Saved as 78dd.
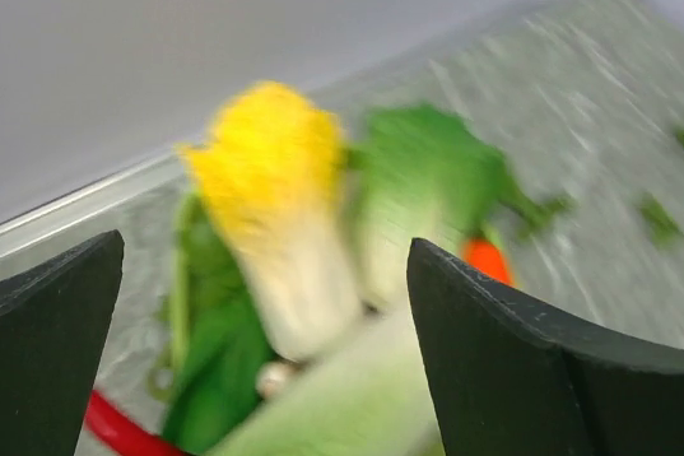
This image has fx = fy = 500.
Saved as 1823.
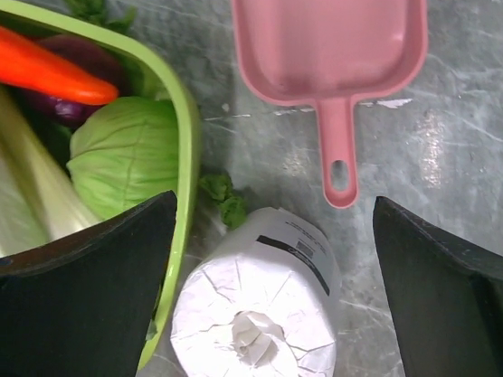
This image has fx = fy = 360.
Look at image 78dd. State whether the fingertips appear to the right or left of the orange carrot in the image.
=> left
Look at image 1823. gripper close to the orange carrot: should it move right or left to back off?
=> right
